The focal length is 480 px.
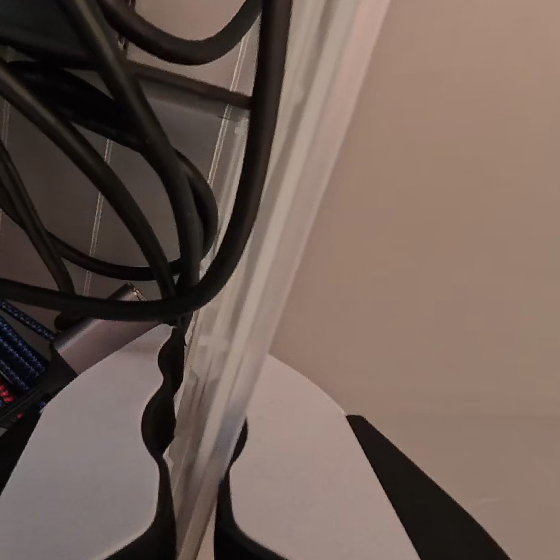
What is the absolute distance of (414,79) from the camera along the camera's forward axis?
0.162 metres

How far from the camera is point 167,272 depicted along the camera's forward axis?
0.366 ft

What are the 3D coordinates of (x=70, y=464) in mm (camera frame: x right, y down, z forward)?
(-37, 32, 74)

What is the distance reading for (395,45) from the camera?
16.0cm

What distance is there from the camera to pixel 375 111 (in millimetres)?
164

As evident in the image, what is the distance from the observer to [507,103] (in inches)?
6.54

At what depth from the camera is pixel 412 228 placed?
17.3 cm

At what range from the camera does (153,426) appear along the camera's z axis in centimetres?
9.1

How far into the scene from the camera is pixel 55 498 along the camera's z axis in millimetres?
67

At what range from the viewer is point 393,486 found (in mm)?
79
